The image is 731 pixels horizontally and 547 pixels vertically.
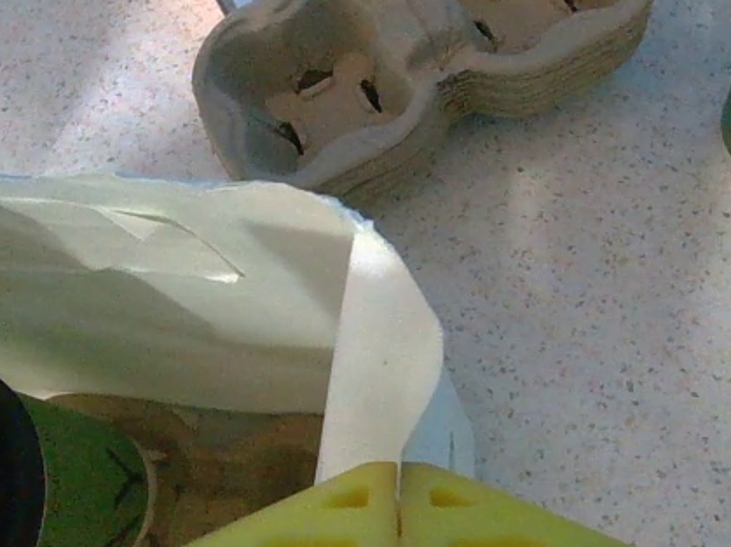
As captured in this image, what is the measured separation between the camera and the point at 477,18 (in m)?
0.34

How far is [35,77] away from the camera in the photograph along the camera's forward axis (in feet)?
1.45

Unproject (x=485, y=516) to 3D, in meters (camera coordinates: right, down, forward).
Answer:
(0.013, 0.026, 0.074)

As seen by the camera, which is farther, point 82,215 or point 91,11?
point 91,11

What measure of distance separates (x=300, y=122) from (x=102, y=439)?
7.00 inches

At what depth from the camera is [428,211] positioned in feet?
1.18

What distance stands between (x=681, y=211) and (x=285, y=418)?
0.21 metres

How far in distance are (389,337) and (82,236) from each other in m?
0.10

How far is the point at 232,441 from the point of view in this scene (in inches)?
11.85

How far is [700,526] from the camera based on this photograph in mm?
293

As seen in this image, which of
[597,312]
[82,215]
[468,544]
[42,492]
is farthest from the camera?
[597,312]

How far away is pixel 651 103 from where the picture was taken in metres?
0.35

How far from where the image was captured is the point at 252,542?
71 millimetres

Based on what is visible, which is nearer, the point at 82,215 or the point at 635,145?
the point at 82,215

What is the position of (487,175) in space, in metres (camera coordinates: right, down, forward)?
(0.065, -0.052, 0.358)

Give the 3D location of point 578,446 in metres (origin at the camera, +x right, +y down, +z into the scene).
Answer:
(0.098, 0.080, 0.313)

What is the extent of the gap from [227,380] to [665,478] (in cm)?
19.6

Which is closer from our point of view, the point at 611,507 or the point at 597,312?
the point at 611,507

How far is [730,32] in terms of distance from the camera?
0.35 m

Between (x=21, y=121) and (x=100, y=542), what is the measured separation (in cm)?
30.2

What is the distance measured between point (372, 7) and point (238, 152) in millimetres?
93

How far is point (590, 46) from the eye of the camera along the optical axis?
28.4cm

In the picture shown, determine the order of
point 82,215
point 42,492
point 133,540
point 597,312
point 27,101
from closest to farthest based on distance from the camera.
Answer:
point 82,215 < point 42,492 < point 133,540 < point 597,312 < point 27,101
